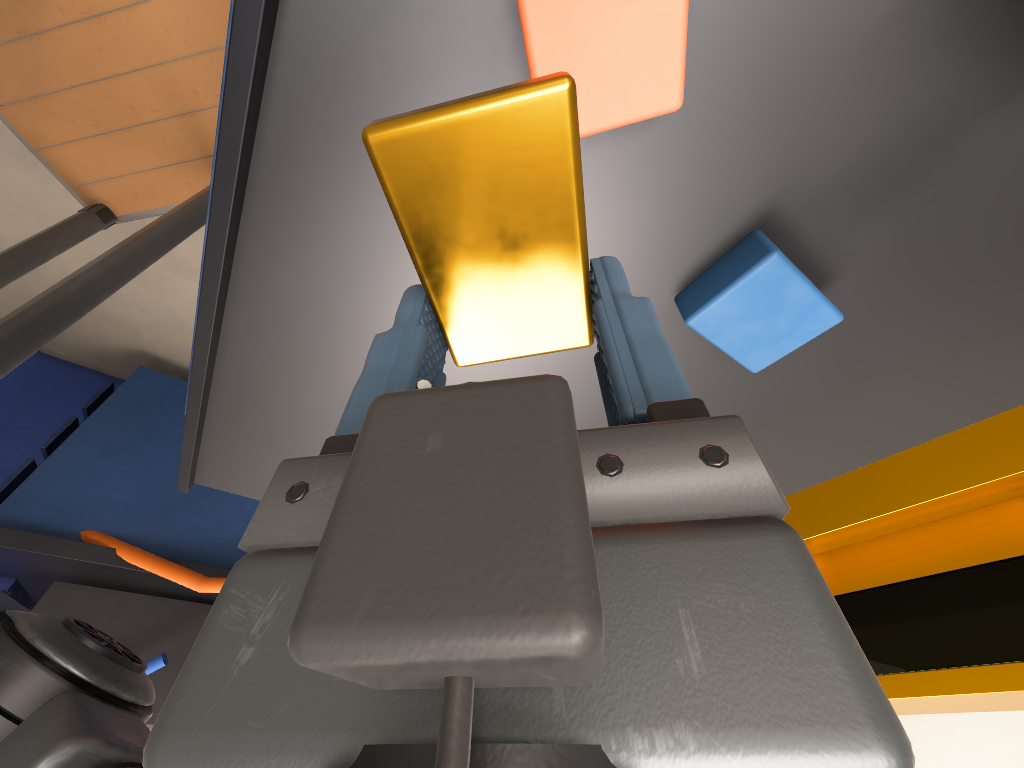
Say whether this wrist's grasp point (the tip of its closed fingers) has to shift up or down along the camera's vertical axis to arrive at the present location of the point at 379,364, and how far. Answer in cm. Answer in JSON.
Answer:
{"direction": "down", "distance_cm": 2.7}

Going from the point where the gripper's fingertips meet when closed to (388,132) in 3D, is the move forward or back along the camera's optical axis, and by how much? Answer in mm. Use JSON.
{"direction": "back", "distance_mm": 50}

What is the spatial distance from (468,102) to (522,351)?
85 millimetres

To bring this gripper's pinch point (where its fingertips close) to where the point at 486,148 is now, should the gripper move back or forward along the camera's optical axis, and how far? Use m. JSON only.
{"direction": "back", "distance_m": 0.048}

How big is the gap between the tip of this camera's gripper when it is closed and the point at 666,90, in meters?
0.218

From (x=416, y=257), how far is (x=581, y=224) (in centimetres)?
5.5

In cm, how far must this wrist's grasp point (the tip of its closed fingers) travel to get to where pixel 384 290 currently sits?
31.9

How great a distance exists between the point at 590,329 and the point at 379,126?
9.5cm

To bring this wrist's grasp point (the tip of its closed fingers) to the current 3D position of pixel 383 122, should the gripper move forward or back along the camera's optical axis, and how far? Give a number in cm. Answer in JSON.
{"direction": "back", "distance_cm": 5.0}

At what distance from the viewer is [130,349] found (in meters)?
1.649

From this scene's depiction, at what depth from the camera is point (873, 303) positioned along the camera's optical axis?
0.431m

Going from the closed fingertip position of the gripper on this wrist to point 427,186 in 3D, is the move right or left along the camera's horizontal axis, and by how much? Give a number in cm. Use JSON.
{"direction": "left", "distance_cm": 2.6}

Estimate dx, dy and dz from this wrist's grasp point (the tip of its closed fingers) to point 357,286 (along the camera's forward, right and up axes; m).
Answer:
(0.273, -0.173, 0.075)

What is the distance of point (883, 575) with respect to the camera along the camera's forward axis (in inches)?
44.83

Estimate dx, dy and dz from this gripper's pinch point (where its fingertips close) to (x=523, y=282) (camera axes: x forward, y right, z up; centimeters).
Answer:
(-1.9, 0.3, 0.3)

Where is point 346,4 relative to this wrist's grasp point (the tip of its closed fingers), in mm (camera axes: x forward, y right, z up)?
(111, -115, 230)

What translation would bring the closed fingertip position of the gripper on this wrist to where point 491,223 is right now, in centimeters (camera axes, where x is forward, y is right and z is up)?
(-3.3, -0.7, 1.7)

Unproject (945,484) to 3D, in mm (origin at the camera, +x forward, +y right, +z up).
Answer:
(1005, 1138, -264)

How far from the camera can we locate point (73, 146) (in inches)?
37.99

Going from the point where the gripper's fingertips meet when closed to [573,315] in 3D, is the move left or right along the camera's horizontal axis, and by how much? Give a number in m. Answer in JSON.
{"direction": "right", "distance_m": 0.023}
